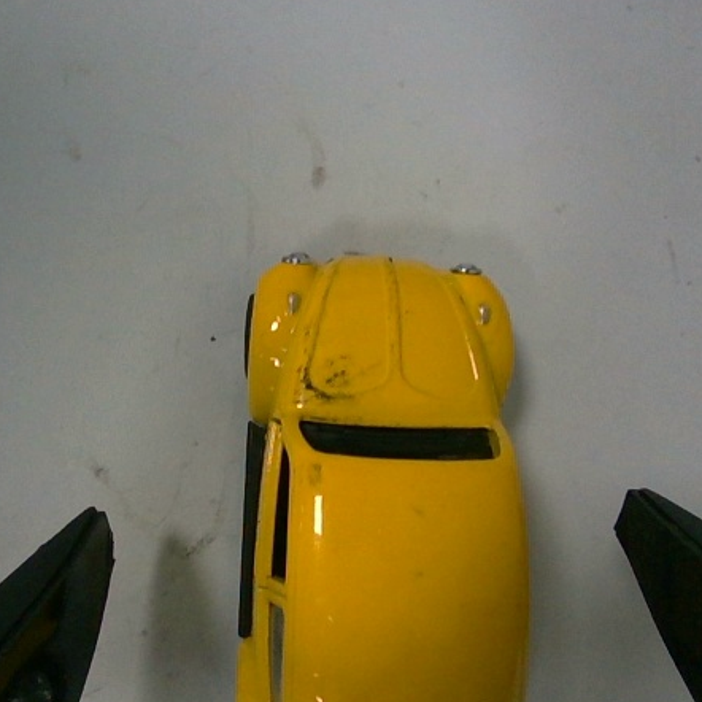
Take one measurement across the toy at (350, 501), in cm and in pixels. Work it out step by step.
Actual size ≈ 4.6 cm
Opposite edges: (245, 498), (523, 506)
Apparent size = sqrt((523 - 245)^2 + (506 - 498)^2) = 278 px
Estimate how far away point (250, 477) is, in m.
0.11
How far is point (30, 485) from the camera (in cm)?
12.3
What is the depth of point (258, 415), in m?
0.11
